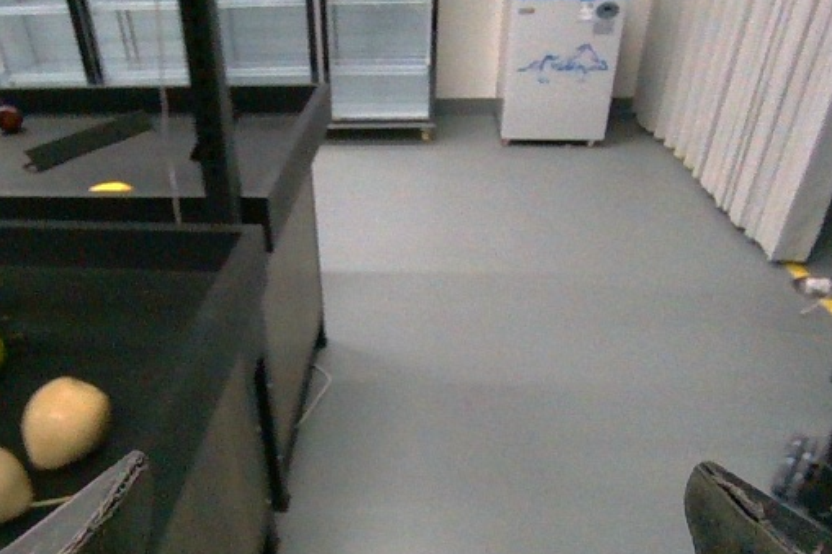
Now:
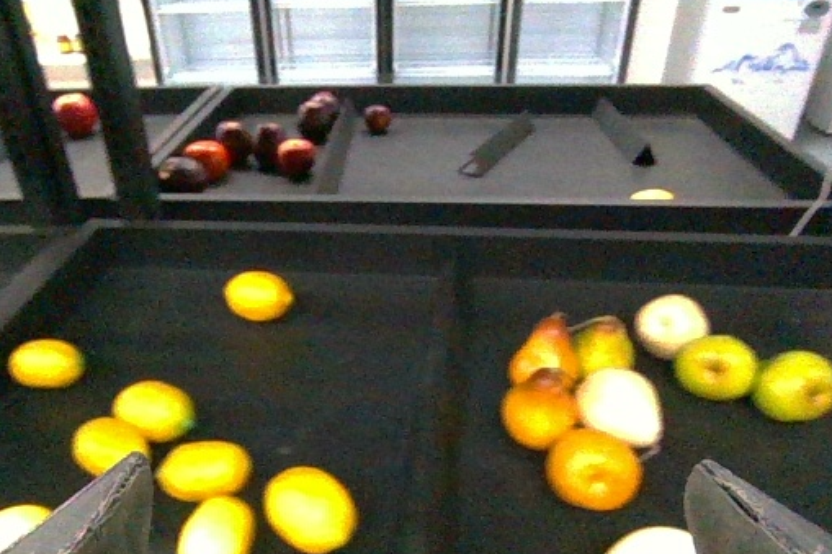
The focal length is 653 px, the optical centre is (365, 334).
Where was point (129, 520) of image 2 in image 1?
on the gripper
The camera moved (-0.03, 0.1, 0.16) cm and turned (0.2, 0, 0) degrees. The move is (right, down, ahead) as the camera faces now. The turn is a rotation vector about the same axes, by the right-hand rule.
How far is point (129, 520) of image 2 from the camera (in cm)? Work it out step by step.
Match in image 1: it moves with the camera, so can't triangulate
Depth ≈ 9.0 cm
